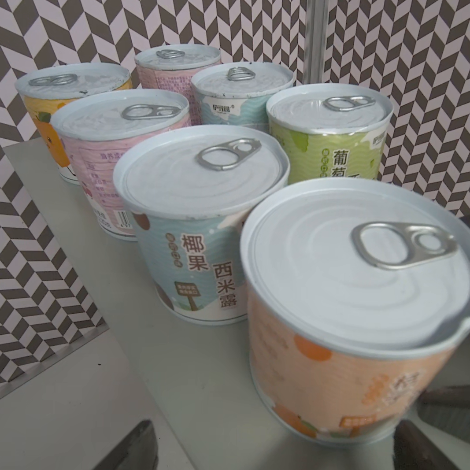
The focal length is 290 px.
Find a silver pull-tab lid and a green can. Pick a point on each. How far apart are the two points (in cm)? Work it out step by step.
Silver pull-tab lid: pixel (429, 244), depth ≈ 9.6 cm
Green can: pixel (329, 121), depth ≈ 16.8 cm
Gap in the image plane ≈ 7.2 cm
Depth gap = 16.8 - 9.6 = 7.2 cm
Total distance = √(gap in the image plane² + depth gap²) = √(7.2² + 7.2²) = 10.2 cm
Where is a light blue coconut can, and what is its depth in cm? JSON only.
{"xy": [194, 178], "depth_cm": 12.5}
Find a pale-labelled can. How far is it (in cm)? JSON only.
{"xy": [100, 124], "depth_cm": 16.3}
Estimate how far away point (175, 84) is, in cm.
24.9
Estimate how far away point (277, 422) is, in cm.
11.6
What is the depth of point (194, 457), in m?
0.11
